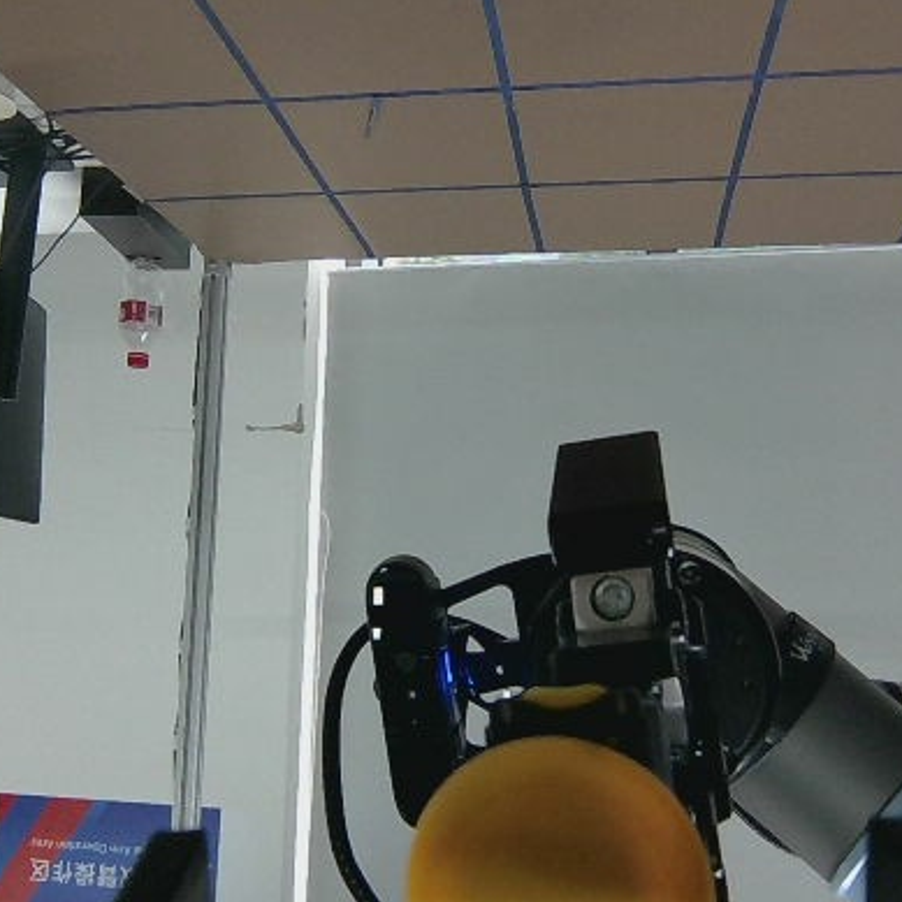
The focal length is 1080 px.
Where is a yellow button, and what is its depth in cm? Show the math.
Position in the image: (557, 877)
Edges: (409, 876), (710, 876)
Apparent span = 710 - 409 = 301 px
Physical span: about 6.3 cm
Depth = focal length * physical span / apparent span = 1080 * 6.3 / 301 = 22.6 cm
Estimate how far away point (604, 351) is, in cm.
256.5
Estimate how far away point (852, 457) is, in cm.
244.3
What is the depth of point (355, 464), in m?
2.621
